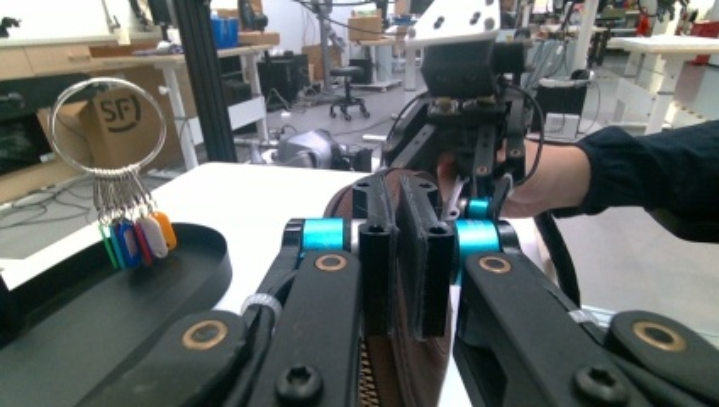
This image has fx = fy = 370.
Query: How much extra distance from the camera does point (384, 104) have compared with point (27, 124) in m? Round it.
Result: 1.9 m
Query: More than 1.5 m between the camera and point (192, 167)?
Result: Yes
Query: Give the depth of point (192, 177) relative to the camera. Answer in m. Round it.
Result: 0.6 m
